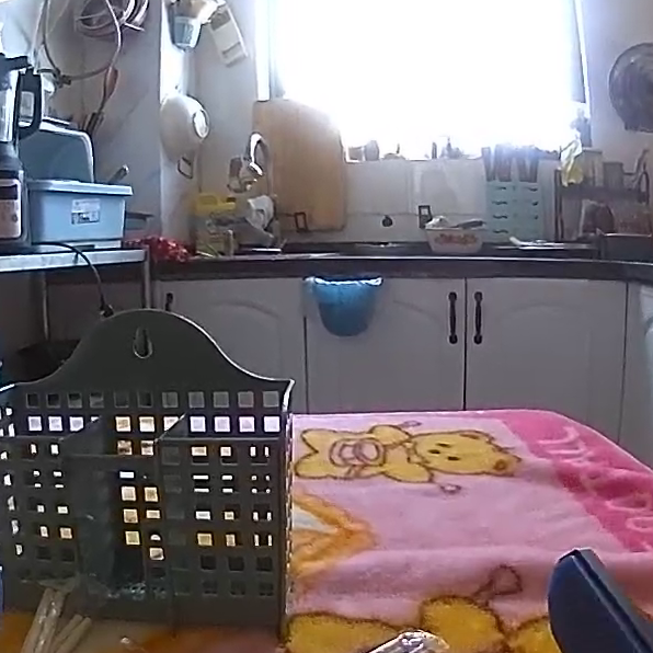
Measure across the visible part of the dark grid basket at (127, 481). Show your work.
True size ≈ 17.3 cm
Edges: (115, 618), (133, 311)
Size in the image = √((133 - 115)² + (618 - 311)²) = 308 px
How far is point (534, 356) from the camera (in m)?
1.57
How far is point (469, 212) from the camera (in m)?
2.07
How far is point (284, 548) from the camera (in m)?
0.32
